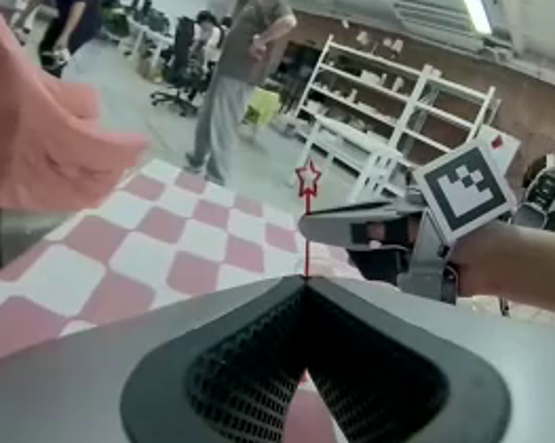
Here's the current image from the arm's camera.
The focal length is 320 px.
### distance from camera to point <545, 13>?
A. 2.23 m B. 1.04 m C. 0.49 m D. 4.77 m
A. 2.23 m

### distance from camera to point <298, 243>?
A. 1.38 m B. 0.65 m
B. 0.65 m

### distance from camera to point <319, 28>?
A. 4.88 m B. 11.77 m C. 7.57 m
A. 4.88 m

### distance from camera to point <307, 79>?
A. 9.24 m B. 2.51 m C. 4.82 m D. 17.73 m
C. 4.82 m

### distance from camera to point <442, 68>?
A. 2.17 m B. 3.93 m
B. 3.93 m

